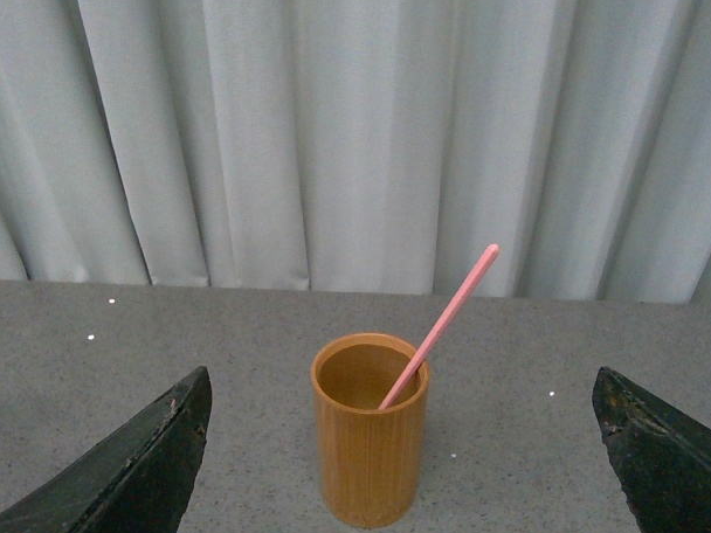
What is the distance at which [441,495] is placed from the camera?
1.240 feet

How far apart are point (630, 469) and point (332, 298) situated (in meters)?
0.54

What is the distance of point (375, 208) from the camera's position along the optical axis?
57.9 cm

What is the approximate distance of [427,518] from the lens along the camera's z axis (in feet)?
1.19

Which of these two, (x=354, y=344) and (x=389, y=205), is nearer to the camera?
(x=354, y=344)

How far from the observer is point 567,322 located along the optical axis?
1.911 ft

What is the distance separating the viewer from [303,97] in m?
0.55

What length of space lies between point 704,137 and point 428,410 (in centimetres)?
45.3

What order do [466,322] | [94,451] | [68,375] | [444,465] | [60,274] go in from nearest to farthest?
[94,451] → [444,465] → [68,375] → [466,322] → [60,274]

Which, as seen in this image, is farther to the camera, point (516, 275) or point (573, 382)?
point (516, 275)

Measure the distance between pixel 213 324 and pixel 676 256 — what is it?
0.60 metres

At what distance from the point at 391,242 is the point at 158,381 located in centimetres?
31.7

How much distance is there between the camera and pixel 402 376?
1.059ft

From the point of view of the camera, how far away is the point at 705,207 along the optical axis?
56.1cm

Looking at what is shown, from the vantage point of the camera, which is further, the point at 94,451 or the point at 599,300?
the point at 599,300

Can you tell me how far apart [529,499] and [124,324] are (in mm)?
488

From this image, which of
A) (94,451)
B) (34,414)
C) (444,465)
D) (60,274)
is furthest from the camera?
(60,274)

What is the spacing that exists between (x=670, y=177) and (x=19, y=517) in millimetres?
698

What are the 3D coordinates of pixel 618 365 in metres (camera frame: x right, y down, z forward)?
(0.293, 0.110, 0.514)

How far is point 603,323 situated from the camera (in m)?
0.58

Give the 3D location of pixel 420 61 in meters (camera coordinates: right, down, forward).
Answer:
(0.068, -0.216, 0.493)

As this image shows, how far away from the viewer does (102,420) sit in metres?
0.45

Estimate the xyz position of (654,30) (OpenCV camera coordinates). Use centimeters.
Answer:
(31.1, -24.5, 48.4)
